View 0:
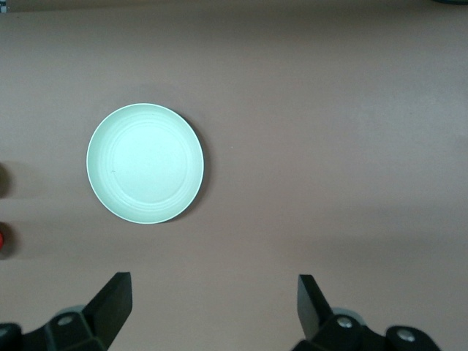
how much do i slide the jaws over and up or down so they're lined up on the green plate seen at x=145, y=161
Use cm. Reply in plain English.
Lining the jaws up with the green plate seen at x=145, y=161 requires a translation of 16.2 centimeters left and 4.3 centimeters up.
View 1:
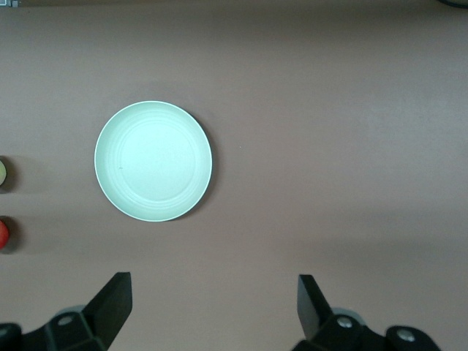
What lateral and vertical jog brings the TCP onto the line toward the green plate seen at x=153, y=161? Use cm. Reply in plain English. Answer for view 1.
To point right at the green plate seen at x=153, y=161, I need to shift 14.6 centimeters left and 4.5 centimeters up.
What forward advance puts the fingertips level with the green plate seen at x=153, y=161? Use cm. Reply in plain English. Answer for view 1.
For the fingertips to be even with the green plate seen at x=153, y=161, the arm must advance 39.5 centimeters.
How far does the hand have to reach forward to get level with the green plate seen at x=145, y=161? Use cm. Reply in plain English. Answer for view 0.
Along the gripper's pointing direction, the green plate seen at x=145, y=161 lies ahead of the fingertips by 39.5 centimeters.
